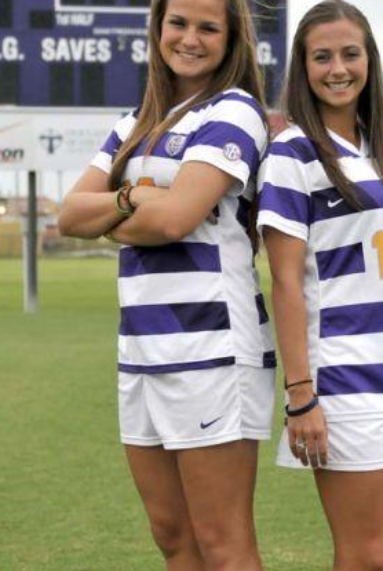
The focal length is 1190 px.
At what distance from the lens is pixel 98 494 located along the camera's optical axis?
5525mm

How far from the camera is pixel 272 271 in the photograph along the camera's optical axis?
2407mm

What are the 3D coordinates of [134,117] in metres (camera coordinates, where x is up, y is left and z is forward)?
(0.39, 0.13, 2.77)

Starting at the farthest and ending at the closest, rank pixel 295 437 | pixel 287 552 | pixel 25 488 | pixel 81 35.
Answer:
pixel 81 35, pixel 25 488, pixel 287 552, pixel 295 437

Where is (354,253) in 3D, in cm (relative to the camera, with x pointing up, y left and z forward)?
(7, -34, 250)

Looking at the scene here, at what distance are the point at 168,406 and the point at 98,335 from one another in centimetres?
1109

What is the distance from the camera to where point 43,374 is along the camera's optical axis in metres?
10.1

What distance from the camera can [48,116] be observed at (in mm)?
16872

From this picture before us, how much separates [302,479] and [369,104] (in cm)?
349

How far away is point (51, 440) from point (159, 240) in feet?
15.2

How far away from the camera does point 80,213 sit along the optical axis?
2.64 meters

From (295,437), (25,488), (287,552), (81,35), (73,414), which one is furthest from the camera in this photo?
(81,35)

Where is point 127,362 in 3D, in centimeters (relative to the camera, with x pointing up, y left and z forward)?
(-17, 14, 265)

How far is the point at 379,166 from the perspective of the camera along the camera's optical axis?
2.57 m

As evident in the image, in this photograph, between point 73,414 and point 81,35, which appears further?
point 81,35

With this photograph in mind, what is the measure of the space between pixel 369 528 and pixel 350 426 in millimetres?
238

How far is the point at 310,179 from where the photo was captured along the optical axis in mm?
2496

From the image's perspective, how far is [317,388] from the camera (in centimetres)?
248

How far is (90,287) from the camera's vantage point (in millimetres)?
24968

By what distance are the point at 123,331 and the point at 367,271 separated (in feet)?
1.84

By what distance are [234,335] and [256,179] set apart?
13.7 inches

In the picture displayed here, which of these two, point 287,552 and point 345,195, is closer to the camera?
point 345,195

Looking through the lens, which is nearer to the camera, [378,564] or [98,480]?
[378,564]
